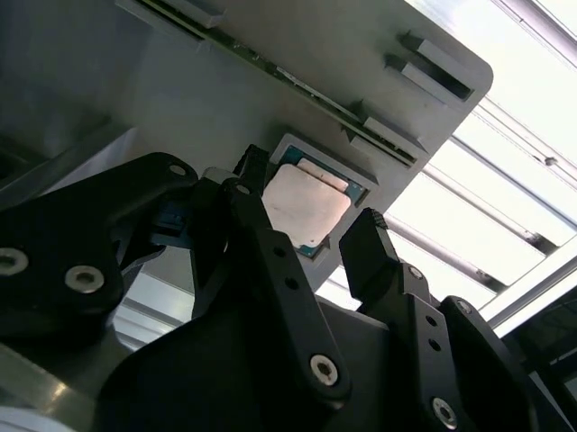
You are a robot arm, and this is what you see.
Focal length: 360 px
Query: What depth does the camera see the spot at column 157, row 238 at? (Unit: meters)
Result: The z-distance from the camera to the spot at column 157, row 238 is 0.102 meters.
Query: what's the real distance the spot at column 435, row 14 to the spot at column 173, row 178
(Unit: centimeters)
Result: The real-world distance between the spot at column 435, row 14 and the spot at column 173, row 178 is approximately 13.9 centimeters.
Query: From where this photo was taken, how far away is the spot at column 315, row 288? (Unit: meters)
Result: The camera sees the spot at column 315, row 288 at a depth of 0.239 meters.
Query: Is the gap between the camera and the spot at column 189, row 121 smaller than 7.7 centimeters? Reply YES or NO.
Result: NO.
